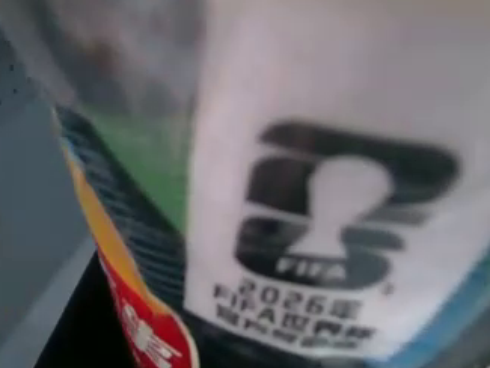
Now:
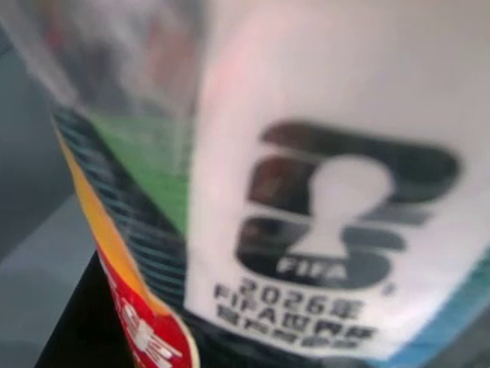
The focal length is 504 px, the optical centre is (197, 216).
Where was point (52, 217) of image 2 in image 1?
[16, 325]
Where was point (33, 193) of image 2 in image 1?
out of view
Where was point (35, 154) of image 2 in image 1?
out of view
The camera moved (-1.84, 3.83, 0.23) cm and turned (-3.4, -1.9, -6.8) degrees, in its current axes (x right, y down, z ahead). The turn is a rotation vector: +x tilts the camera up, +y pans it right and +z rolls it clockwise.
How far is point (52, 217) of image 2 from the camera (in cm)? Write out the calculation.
Same point in image 1: (16, 325)
Lens distortion: small
Without the rotation = (16, 325) rotated by (3.4, 1.9, 6.8) degrees = (27, 272)
Shift in y = 272 − 217 = 55 px
Pixels from centre = 272 − 216 = 56 px
Depth = (focal length × move down − pixels from centre × move ahead) / shift = (504 × 3.83 − 56 × 0.23) / 55 = (1930.32 − 12.88) / 55 = 1917.44 / 55 = 34.9 cm
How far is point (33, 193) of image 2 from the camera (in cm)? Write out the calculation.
Same point in image 1: out of view, so can't triangulate
Depth ≈ 35.6 cm
